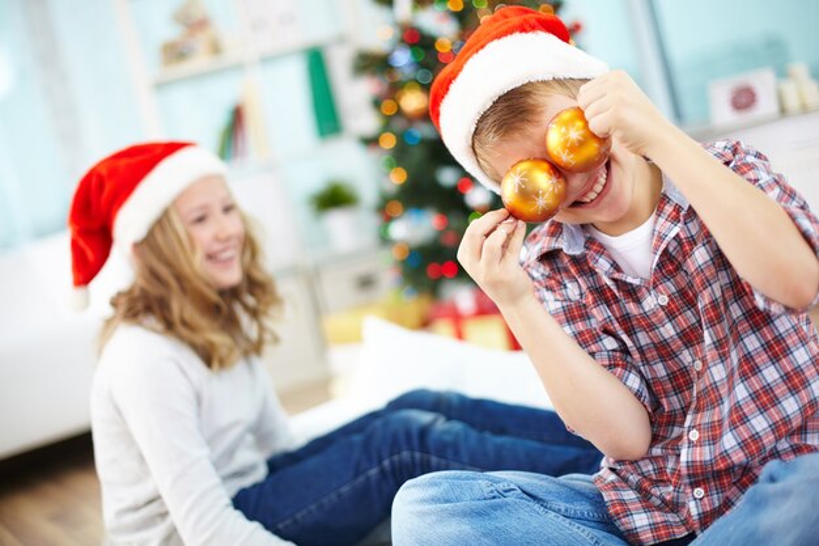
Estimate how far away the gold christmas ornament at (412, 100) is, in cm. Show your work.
Edges: (413, 87), (413, 119)
Physical size ≈ 12.2 cm
Size in the image = 119 − 87 = 32 px
Focal length ≈ 860 px
Depth = focal length × physical size / size in the image = 860 × 12.2 / 32 = 327.9 cm
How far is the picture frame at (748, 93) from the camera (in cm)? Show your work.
Edges: (708, 103), (777, 91)
Physical size ≈ 21.3 cm
Size in the image = √((777 − 708)² + (103 − 91)²) = 70 px
Depth = focal length × physical size / size in the image = 860 × 21.3 / 70 = 261.7 cm
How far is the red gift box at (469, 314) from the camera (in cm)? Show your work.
Edges: (428, 322), (520, 347)
Physical size ≈ 36.3 cm
Size in the image = √((520 − 428)² + (347 − 322)²) = 95 px
Depth = focal length × physical size / size in the image = 860 × 36.3 / 95 = 328.6 cm
